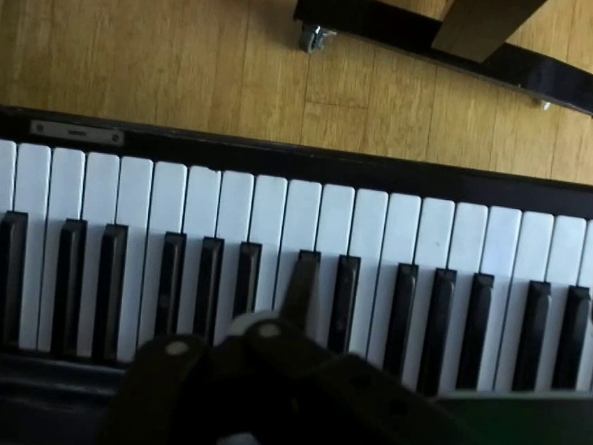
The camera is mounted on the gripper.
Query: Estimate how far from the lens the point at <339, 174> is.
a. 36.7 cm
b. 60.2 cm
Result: a
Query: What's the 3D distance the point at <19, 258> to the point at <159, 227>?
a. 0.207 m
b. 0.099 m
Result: b
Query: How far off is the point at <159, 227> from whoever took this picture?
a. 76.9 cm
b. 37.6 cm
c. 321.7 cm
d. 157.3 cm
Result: b
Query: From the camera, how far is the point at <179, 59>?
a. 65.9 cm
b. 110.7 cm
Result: b
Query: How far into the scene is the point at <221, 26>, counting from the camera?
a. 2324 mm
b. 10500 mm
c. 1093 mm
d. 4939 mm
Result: c
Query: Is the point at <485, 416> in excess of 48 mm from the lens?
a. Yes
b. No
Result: a
